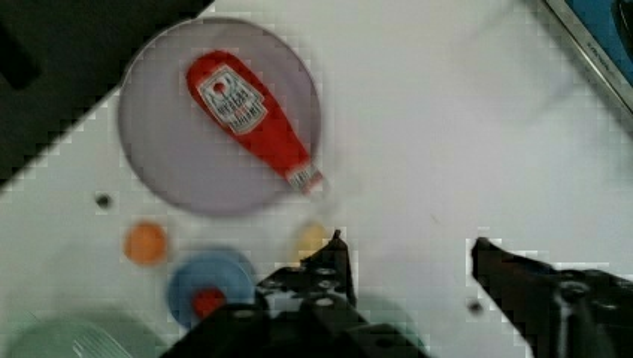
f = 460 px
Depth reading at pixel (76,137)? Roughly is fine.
0.55 metres
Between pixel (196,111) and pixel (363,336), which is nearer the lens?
pixel (363,336)
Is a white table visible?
yes
